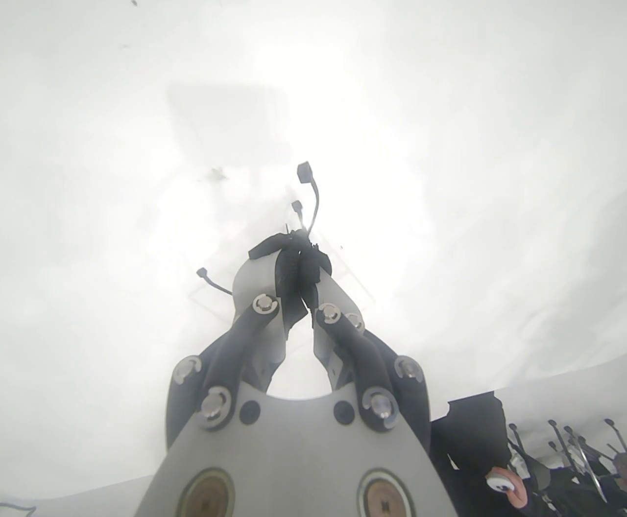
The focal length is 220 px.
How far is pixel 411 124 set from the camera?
0.467 ft

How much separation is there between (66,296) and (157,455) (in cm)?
30.0

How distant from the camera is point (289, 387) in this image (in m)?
0.278

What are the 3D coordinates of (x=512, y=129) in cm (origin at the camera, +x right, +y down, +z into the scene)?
(14.5, -8.7, 15.0)

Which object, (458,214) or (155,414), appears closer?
(458,214)

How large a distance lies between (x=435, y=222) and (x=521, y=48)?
10.8 cm

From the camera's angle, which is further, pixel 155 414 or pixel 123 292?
pixel 155 414

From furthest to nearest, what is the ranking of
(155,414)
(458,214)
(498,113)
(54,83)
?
(155,414)
(458,214)
(498,113)
(54,83)

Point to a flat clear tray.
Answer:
(349, 278)

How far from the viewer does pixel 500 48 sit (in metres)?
0.126

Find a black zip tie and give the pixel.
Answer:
[304,173]

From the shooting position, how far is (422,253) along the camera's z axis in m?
0.197

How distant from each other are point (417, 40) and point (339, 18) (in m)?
0.045

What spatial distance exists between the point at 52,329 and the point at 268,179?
9.21 inches

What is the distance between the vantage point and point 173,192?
149 millimetres

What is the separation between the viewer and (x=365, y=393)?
6.0 centimetres

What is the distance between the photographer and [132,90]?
120 mm

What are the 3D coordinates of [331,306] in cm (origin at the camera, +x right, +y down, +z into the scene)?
(1.3, 2.1, 9.1)

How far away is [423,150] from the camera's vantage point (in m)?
0.151
